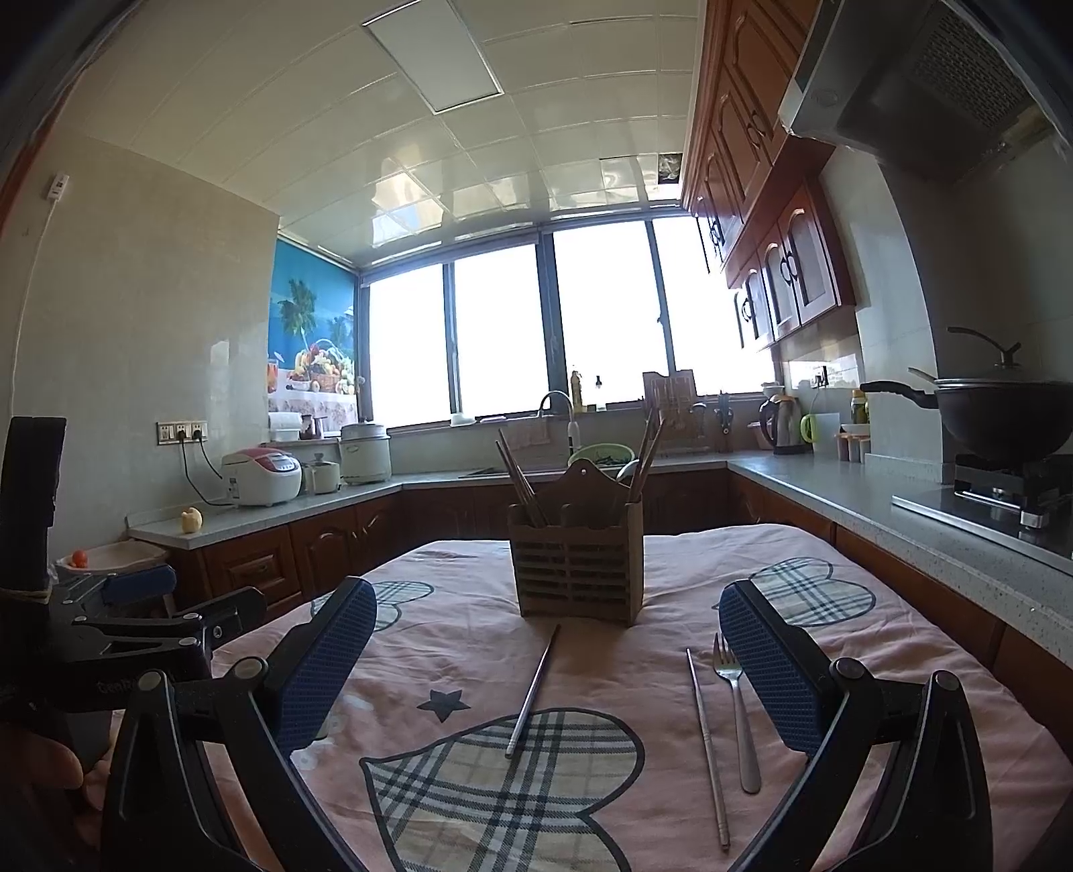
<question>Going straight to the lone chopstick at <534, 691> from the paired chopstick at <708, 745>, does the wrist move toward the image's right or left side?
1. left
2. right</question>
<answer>1.</answer>
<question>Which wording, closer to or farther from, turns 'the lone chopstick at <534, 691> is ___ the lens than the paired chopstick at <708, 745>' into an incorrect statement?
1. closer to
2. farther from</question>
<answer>1.</answer>
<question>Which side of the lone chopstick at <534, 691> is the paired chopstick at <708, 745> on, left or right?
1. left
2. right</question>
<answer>2.</answer>
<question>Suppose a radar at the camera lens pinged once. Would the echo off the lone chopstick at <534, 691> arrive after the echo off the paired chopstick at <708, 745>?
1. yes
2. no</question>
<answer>1.</answer>
